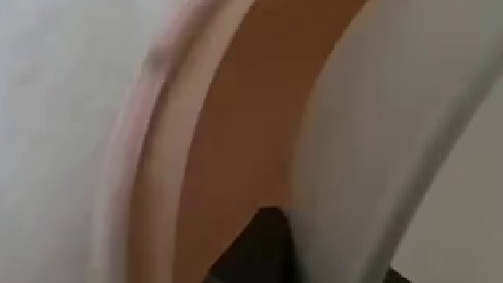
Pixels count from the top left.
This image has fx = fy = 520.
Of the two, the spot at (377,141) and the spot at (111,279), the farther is the spot at (111,279).
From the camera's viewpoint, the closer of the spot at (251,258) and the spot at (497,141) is the spot at (251,258).
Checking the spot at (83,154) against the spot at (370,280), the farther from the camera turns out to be the spot at (83,154).
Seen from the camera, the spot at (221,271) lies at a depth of 7.6 centimeters.
